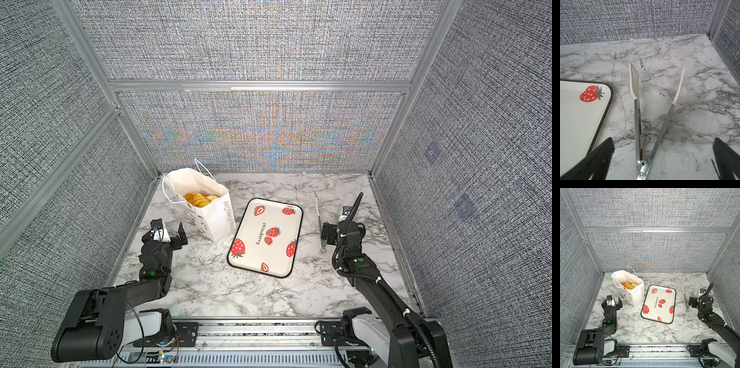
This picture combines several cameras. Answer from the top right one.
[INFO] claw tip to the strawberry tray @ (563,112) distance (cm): 30.8
